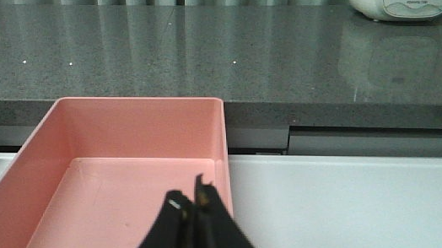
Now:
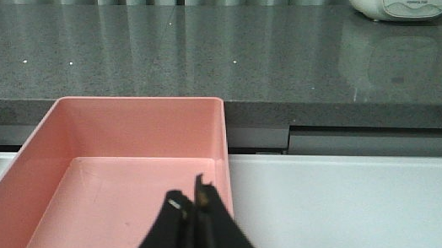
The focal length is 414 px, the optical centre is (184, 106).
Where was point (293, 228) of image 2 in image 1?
[293, 228]
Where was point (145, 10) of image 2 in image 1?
[145, 10]
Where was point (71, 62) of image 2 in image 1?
[70, 63]
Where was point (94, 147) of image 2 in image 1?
[93, 147]
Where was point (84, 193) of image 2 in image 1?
[84, 194]
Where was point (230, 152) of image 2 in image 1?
[230, 152]
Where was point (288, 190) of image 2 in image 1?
[288, 190]
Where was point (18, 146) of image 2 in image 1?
[18, 146]
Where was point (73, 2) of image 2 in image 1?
[73, 3]
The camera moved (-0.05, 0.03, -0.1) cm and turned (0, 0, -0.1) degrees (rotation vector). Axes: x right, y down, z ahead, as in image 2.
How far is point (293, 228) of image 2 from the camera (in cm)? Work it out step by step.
In image 1: (293, 228)
Lens distortion: small
Without the rotation = (293, 228) rotated by (0, 0, 0.1) degrees = (293, 228)
Shift in x = 293 - 293 = 0 px, too small to triangulate
Depth: about 50.9 cm
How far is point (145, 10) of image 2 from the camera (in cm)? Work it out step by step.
In image 1: (145, 10)
Lens distortion: small
Without the rotation = (145, 10) rotated by (0, 0, 0.1) degrees = (145, 10)
Shift in x = 145 - 145 = 0 px, too small to triangulate
Depth: about 112.5 cm
